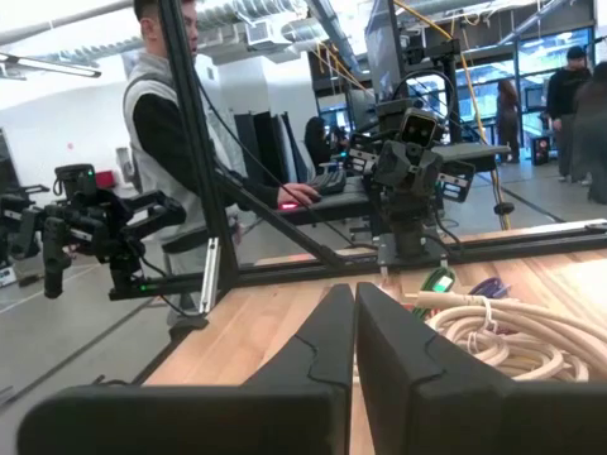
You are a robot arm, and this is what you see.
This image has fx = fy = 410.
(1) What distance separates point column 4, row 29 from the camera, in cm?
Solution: Somewhere near 432.8 centimetres.
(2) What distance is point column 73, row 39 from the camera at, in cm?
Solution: 448.0 centimetres from the camera.
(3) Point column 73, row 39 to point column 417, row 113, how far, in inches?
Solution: They're about 199.2 inches apart.
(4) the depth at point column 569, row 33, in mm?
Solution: Its depth is about 4812 millimetres.
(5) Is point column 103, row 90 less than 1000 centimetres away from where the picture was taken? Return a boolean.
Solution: true
